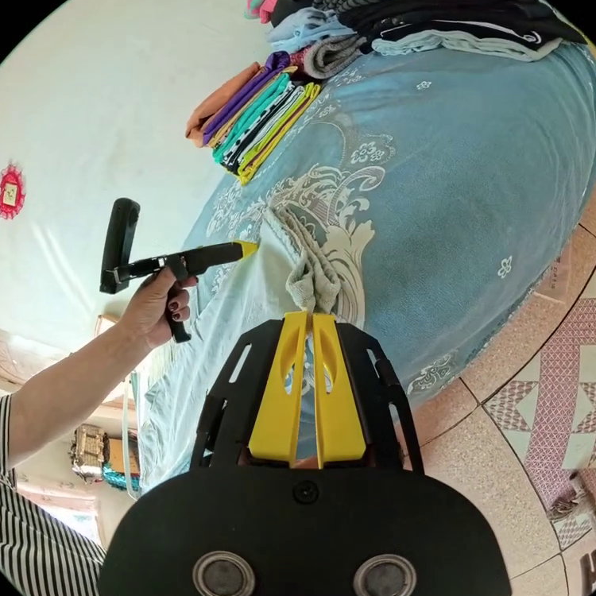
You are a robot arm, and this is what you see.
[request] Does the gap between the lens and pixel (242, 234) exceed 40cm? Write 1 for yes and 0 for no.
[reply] 1
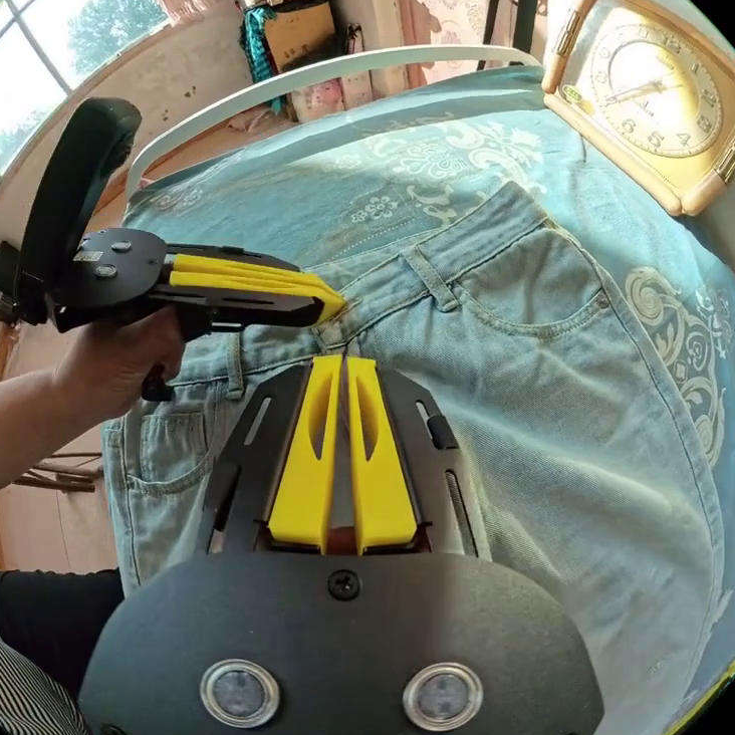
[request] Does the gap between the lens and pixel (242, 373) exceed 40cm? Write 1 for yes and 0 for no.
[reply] 0
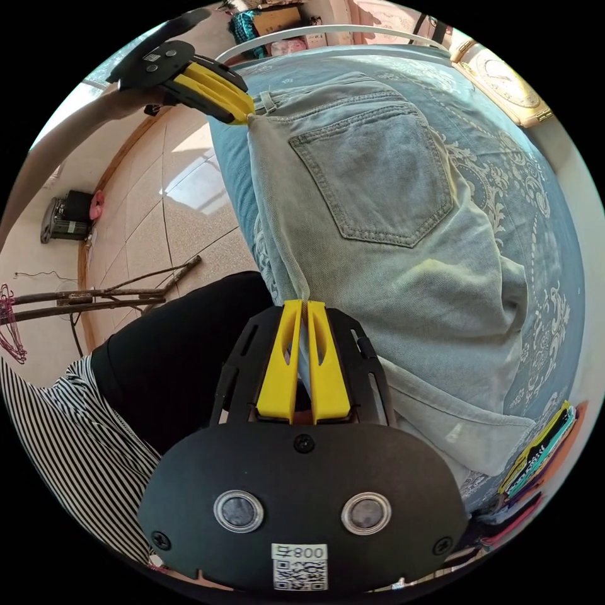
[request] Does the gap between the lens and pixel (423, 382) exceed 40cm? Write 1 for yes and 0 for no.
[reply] 0
